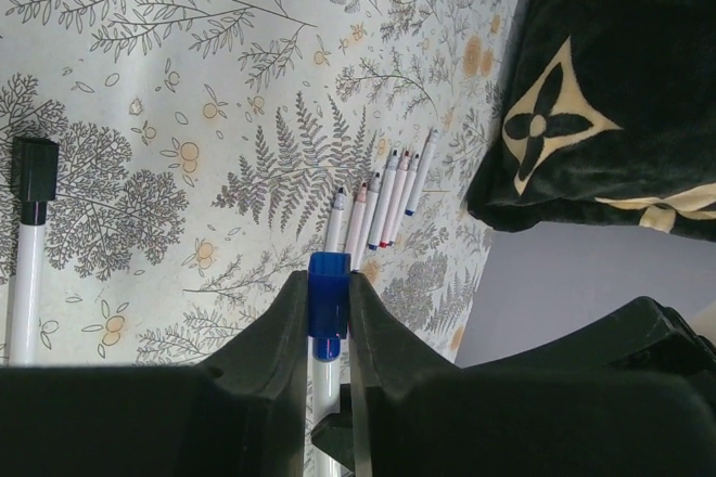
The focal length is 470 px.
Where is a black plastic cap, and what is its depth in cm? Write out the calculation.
Location: (34, 172)
Opposite edges: (31, 225), (36, 138)
Size in pixels = √((36 − 31)² + (225 − 138)²) = 87 px
True size ≈ 3.5 cm
Depth = focal length × true size / size in pixels = 470 × 3.5 / 87 = 18.9 cm
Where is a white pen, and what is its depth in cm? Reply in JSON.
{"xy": [433, 134], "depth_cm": 44.2}
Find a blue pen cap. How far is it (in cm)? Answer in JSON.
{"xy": [328, 268], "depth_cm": 13.6}
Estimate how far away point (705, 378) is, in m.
0.14
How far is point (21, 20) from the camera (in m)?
0.17
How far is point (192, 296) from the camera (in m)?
0.27
